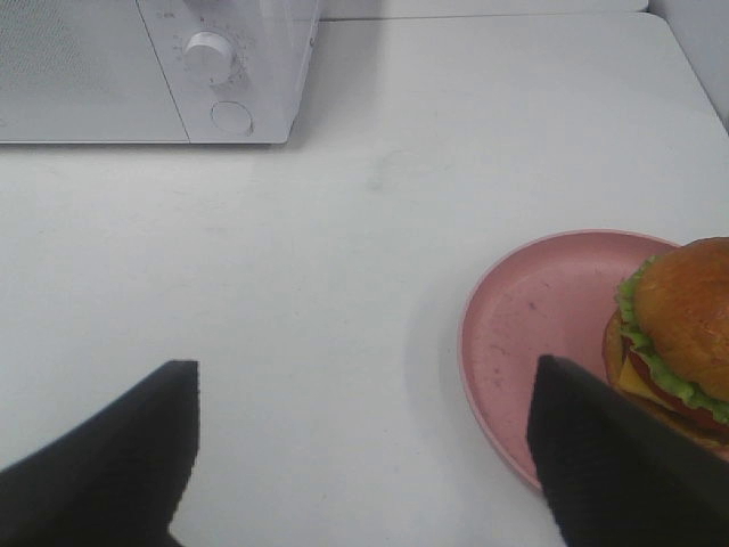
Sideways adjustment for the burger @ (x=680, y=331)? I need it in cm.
Right: 16.6 cm

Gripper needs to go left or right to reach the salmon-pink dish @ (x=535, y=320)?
Right

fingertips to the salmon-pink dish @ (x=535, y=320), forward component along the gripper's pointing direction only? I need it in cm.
25.3 cm

